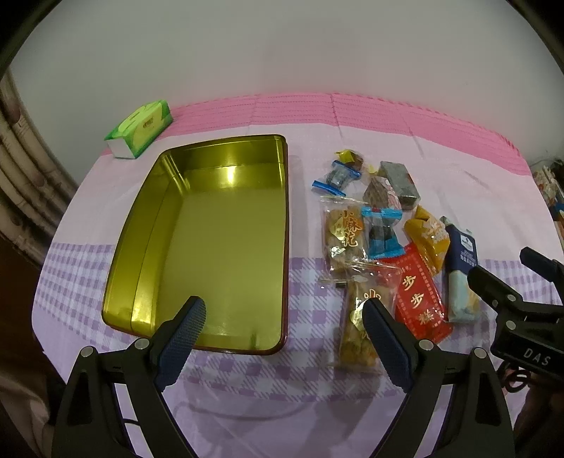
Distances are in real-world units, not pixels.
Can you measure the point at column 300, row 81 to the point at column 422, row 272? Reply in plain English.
The distance from the point at column 300, row 81 to the point at column 422, row 272 is 0.435 metres.

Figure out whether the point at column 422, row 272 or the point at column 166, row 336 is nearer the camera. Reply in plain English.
Between the point at column 166, row 336 and the point at column 422, row 272, the one that comes first in depth is the point at column 166, row 336.

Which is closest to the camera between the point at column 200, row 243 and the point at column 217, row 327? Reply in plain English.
Weighing the point at column 200, row 243 against the point at column 217, row 327 for camera distance, the nearer is the point at column 217, row 327.

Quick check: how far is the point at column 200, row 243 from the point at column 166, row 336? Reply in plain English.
As the crow flies, the point at column 200, row 243 to the point at column 166, row 336 is 0.166 metres.

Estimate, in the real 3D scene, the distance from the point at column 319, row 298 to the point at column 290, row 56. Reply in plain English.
In the real scene, the point at column 319, row 298 and the point at column 290, row 56 are separated by 0.454 metres, point to point.

